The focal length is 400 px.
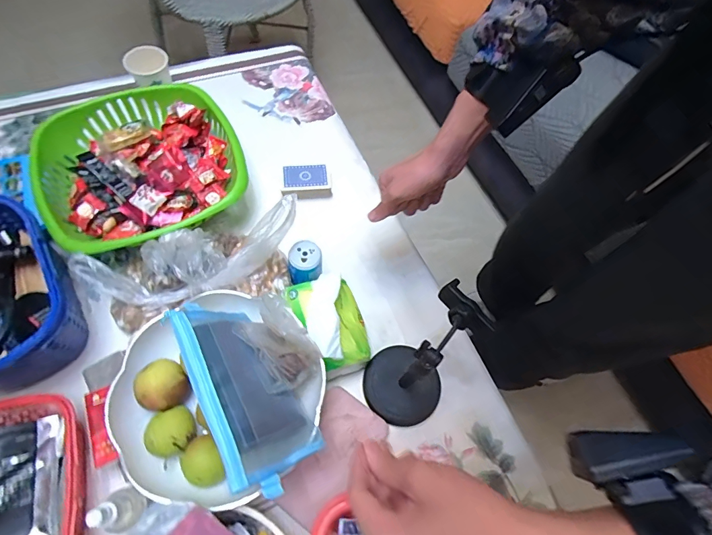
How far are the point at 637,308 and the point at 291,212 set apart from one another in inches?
17.95

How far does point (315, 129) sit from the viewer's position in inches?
30.51

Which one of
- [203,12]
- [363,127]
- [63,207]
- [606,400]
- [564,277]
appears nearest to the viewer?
[63,207]

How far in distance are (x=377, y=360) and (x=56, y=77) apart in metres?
1.369

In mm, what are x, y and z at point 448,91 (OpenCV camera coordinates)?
(324, -613, 1383)

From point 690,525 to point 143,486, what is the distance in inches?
18.08

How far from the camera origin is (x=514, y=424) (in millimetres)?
553

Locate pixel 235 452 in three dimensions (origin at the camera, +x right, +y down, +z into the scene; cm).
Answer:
(-11.5, 17.6, 37.7)

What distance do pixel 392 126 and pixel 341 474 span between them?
4.072ft

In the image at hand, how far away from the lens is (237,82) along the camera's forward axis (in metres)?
0.794

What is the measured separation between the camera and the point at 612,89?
868 mm

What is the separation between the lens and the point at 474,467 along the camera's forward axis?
1.738 ft

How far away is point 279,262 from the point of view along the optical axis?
22.91 inches

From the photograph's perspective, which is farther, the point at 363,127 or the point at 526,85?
the point at 363,127

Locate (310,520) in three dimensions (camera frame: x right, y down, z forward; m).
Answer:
(-0.052, 0.288, 0.452)

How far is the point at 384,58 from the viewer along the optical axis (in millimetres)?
1436

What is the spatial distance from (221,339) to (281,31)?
1039 millimetres

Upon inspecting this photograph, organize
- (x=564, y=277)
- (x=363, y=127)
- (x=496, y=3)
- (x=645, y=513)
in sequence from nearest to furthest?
(x=645, y=513)
(x=496, y=3)
(x=564, y=277)
(x=363, y=127)

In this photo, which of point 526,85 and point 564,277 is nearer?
point 526,85

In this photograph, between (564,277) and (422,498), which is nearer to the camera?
(422,498)

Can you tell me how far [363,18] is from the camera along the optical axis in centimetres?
140.0

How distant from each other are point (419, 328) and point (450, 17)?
1057 millimetres

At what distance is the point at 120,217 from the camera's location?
0.580 meters
